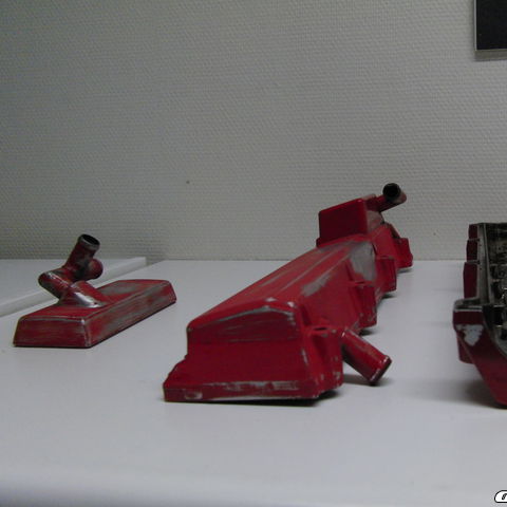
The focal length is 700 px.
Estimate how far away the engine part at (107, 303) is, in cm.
60.4
